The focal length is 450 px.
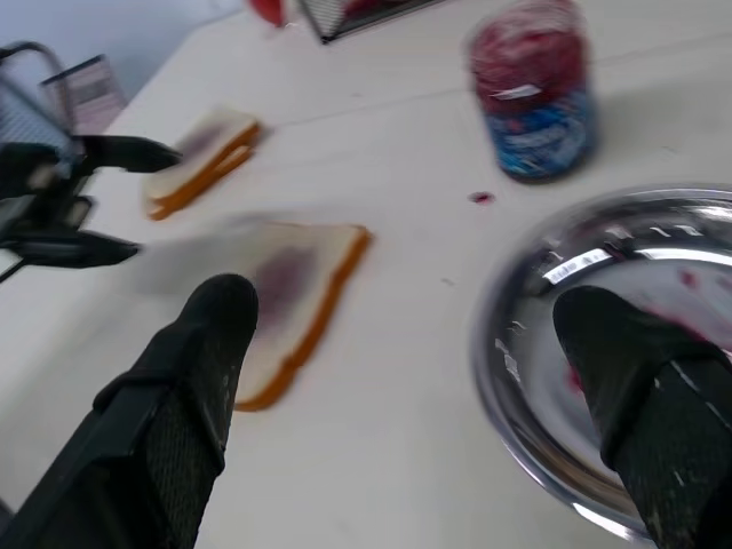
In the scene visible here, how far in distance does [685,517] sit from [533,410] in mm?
123

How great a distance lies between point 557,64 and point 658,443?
20.2cm

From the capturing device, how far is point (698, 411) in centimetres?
6.0

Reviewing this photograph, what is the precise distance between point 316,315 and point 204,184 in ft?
0.84

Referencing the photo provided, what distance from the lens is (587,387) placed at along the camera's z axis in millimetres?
90

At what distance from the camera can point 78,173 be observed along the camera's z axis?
31.3 cm

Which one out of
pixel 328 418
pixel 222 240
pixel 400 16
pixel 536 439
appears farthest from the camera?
pixel 400 16

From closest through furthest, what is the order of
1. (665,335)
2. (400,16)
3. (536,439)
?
(665,335) → (536,439) → (400,16)

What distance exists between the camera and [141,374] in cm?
6.6

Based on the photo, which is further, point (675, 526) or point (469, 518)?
point (469, 518)

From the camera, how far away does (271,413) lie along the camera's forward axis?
259 mm

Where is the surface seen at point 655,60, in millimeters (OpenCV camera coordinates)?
(186, -137, 282)

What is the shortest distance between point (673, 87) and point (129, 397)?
0.32m

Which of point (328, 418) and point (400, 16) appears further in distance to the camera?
point (400, 16)

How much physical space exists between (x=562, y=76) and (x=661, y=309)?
120 millimetres

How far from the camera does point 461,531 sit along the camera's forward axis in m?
0.18

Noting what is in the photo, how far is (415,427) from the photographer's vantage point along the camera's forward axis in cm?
21.4

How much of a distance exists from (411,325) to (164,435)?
196 mm

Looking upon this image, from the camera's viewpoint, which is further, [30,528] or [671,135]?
[671,135]

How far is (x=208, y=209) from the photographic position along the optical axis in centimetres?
43.7

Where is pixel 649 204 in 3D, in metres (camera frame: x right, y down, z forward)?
(0.130, -0.033, 0.204)

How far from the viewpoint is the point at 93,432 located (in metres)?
0.06

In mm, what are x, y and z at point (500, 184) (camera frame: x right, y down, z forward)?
(86, -57, 281)
